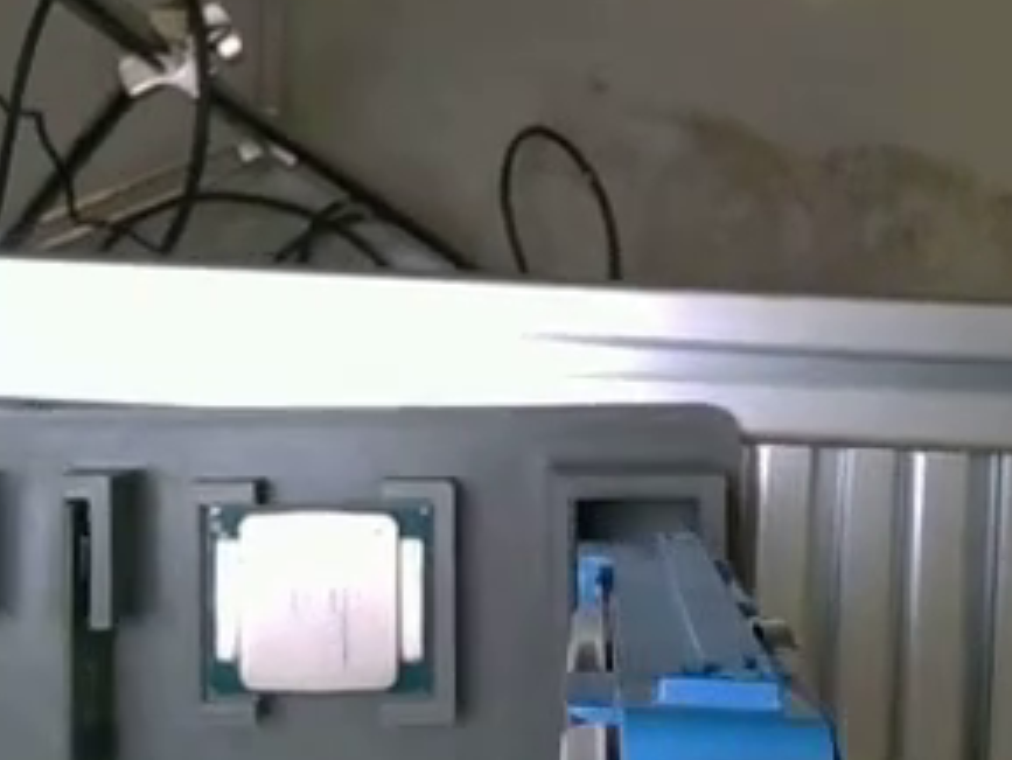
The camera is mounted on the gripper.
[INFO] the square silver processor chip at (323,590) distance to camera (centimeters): 32.4
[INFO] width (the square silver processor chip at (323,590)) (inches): 2.0
